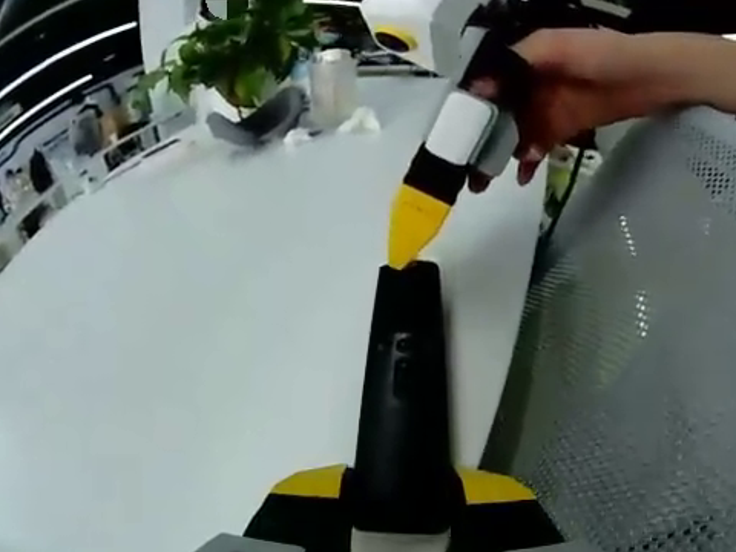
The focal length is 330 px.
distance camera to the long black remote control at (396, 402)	12.5 cm
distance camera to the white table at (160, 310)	21.2 cm
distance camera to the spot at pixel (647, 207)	12.9 cm
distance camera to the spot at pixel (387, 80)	110.9 cm
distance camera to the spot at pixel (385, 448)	11.1 cm
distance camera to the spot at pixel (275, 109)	52.3 cm
